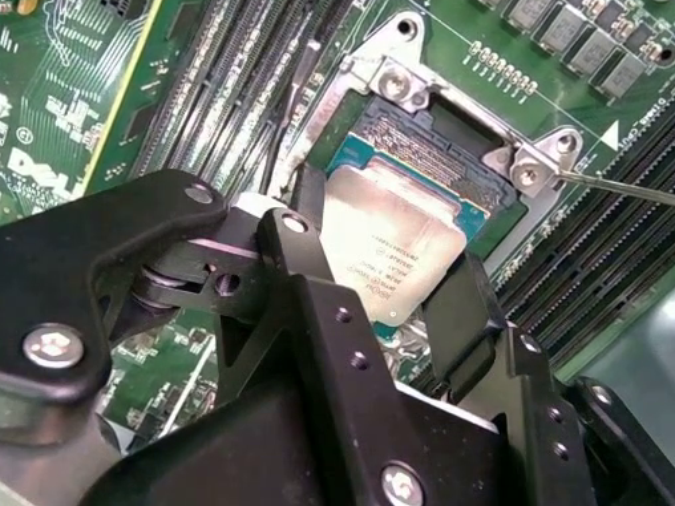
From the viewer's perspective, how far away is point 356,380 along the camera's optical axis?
0.07 m

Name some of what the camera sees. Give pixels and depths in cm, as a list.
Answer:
- cpu [392,253]: 14.8 cm

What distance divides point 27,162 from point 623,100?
0.18 meters

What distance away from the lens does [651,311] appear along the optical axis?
6.85 inches

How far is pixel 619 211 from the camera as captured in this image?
0.16 metres

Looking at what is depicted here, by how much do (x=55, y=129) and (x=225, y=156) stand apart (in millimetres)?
54

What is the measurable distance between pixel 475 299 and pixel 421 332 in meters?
0.05

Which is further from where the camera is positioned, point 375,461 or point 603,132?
point 603,132

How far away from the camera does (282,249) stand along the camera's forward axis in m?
0.10

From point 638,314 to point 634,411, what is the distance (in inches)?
1.30

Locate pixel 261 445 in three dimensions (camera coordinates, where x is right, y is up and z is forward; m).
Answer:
(-0.009, -0.024, 0.064)

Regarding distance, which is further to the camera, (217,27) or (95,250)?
(217,27)

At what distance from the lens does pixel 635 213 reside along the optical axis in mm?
157

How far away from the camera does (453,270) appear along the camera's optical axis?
15.2 centimetres

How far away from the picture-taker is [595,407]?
4.26 inches

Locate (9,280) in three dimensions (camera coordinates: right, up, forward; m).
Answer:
(-0.041, -0.004, 0.066)

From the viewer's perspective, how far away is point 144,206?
0.09m
